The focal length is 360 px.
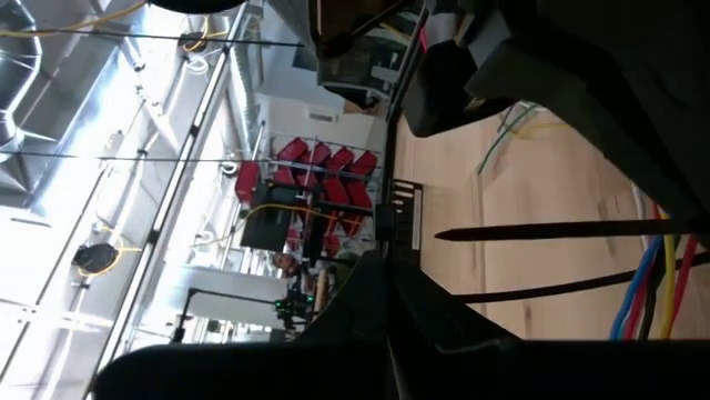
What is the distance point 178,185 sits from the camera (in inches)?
132.26

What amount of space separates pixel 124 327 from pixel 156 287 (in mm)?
390

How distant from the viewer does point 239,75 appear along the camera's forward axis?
386.4 cm

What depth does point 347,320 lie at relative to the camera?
0.206 feet

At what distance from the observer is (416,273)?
85 millimetres

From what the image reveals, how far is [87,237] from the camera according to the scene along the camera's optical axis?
2683 millimetres

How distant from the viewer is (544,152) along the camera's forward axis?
23.3 centimetres

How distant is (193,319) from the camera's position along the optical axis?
10.198 feet

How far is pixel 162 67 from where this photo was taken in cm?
316.0

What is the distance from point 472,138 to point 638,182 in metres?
0.27

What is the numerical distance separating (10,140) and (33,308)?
1.12m

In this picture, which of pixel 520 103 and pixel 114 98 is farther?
pixel 114 98

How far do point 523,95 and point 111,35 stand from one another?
11.110 ft

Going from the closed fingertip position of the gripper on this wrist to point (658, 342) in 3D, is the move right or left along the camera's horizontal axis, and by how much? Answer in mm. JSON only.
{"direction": "right", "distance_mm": 20}

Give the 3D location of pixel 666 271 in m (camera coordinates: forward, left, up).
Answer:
(0.135, -0.117, -0.026)

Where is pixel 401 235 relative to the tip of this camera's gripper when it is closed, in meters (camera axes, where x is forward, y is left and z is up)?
(0.363, -0.046, -0.022)

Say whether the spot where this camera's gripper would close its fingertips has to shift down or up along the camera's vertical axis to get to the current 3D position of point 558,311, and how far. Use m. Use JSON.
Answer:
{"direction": "down", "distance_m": 0.040}

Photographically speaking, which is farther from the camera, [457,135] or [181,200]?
[181,200]

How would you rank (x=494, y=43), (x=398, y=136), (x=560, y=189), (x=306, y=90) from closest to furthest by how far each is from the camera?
1. (x=494, y=43)
2. (x=560, y=189)
3. (x=398, y=136)
4. (x=306, y=90)

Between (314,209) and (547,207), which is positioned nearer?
(547,207)

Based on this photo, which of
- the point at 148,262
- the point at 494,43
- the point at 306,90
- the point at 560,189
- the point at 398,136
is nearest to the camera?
the point at 494,43

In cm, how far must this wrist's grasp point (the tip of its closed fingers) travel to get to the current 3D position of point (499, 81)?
6.7

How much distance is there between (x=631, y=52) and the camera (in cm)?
8.2

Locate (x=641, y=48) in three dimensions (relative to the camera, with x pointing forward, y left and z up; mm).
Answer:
(80, -64, 35)

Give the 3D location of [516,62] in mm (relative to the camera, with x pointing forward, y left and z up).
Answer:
(103, -46, 40)

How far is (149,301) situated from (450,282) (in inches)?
136.70

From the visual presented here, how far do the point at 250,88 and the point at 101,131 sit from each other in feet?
5.28
